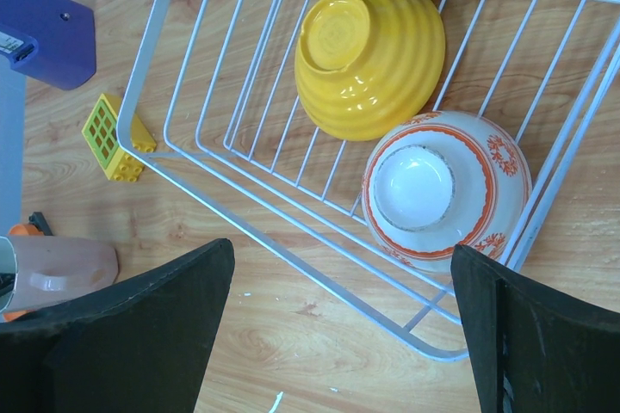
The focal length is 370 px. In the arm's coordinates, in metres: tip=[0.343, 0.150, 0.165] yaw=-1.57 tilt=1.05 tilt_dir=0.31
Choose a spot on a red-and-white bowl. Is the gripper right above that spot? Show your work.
Red-and-white bowl: pixel (446, 194)
Where the gripper would land: (409, 245)
Gap right in the picture ≈ 0.027 m
Gap up in the picture ≈ 0.027 m
Picture right, in the arm's axes = (cos(yaw), sin(yaw)) = (cos(-1.57), sin(-1.57)) = (0.001, -1.000)
Picture up, in the arm's axes = (-sin(yaw), cos(yaw)) = (1.000, 0.001)
Move = gap right × picture right + gap up × picture up = 0.027 × (0.001, -1.000) + 0.027 × (1.000, 0.001) = (0.027, -0.027) m
Goal = tip + move = (0.343, 0.150) + (0.027, -0.027) = (0.370, 0.123) m
Distance to move = √(0.027² + (-0.027)²) = 0.038 m
Lined up (within 0.02 m)? 0.038 ≥ 0.02, so no
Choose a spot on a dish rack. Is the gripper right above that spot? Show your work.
Dish rack: pixel (278, 248)
Where the gripper would land: (409, 245)
Gap right in the picture ≈ -0.065 m
Gap up in the picture ≈ -0.001 m
Picture right, in the arm's axes = (cos(yaw), sin(yaw)) = (cos(-1.57), sin(-1.57)) = (0.001, -1.000)
Picture up, in the arm's axes = (-sin(yaw), cos(yaw)) = (1.000, 0.001)
Move = gap right × picture right + gap up × picture up = -0.065 × (0.001, -1.000) + (-0.001) × (1.000, 0.001) = (-0.001, 0.065) m
Goal = tip + move = (0.343, 0.150) + (-0.001, 0.065) = (0.342, 0.215) m
Distance to move = √((-0.001)² + 0.065²) = 0.065 m
Lined up (within 0.02 m)? 0.065 ≥ 0.02, so no
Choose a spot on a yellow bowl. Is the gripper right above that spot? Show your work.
Yellow bowl: pixel (373, 64)
Where the gripper would land: (409, 245)
Gap right in the picture ≈ -0.023 m
Gap up in the picture ≈ 0.117 m
Picture right, in the arm's axes = (cos(yaw), sin(yaw)) = (cos(-1.57), sin(-1.57)) = (0.001, -1.000)
Picture up, in the arm's axes = (-sin(yaw), cos(yaw)) = (1.000, 0.001)
Move = gap right × picture right + gap up × picture up = -0.023 × (0.001, -1.000) + 0.117 × (1.000, 0.001) = (0.117, 0.023) m
Goal = tip + move = (0.343, 0.150) + (0.117, 0.023) = (0.460, 0.173) m
Distance to move = √(0.117² + 0.023²) = 0.119 m
Lined up (within 0.02 m)? 0.119 ≥ 0.02, so no
